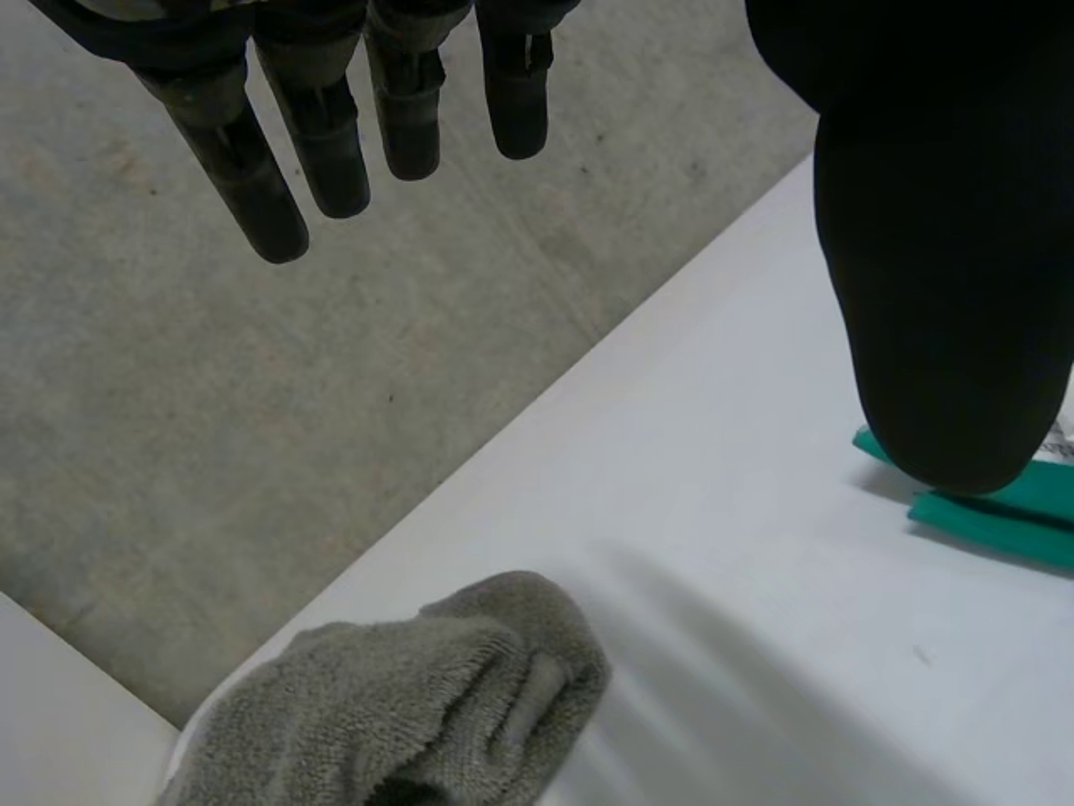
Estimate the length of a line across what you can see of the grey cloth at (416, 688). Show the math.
Actual span ≈ 16.2 cm
Edge pixels: (225, 688), (604, 688)
Apparent span = 604 - 225 = 379 px
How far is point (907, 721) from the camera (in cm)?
19.3
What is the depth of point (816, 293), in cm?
45.7
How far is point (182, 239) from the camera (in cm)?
58.3
